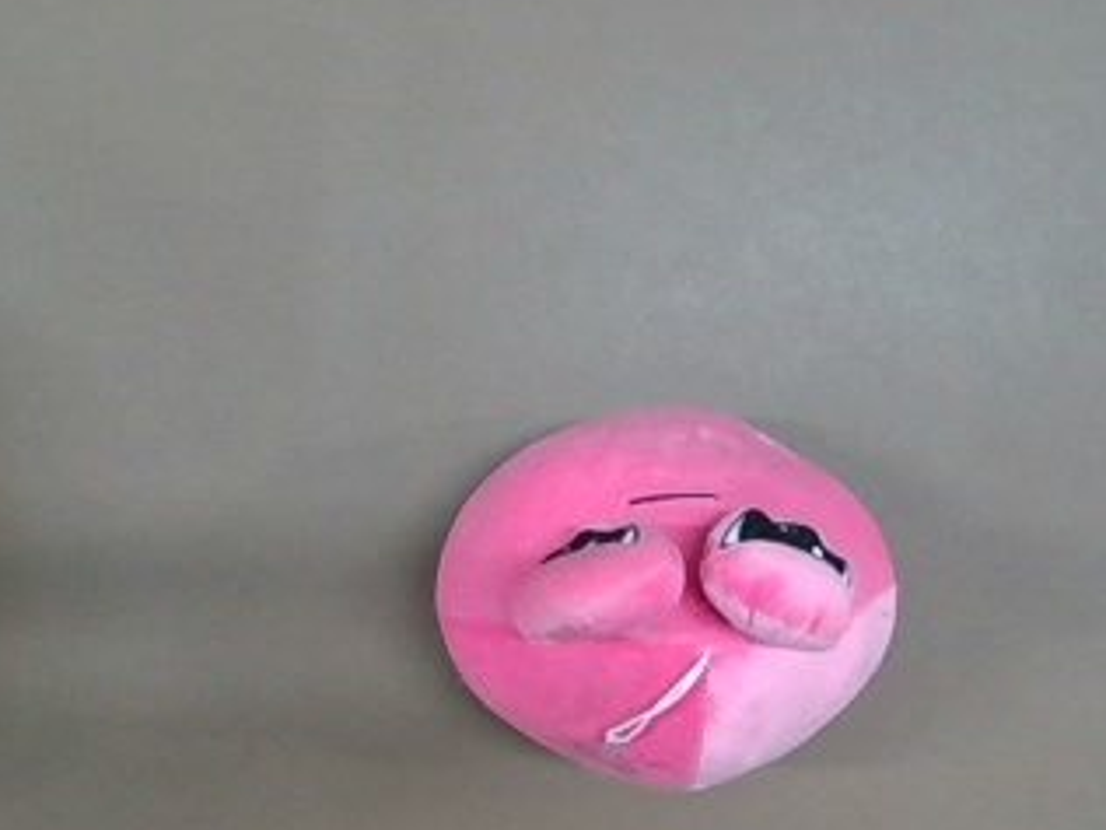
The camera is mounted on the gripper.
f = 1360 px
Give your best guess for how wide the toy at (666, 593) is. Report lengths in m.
0.171

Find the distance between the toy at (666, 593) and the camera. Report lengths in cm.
45.3

